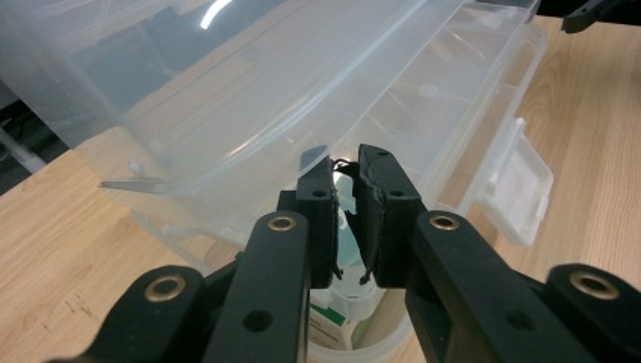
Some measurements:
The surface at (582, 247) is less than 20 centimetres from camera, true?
no
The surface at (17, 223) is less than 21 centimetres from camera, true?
no
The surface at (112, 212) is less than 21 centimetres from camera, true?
no
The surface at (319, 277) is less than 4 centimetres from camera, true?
no
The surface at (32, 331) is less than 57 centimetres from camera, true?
yes
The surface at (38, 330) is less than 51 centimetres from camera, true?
yes
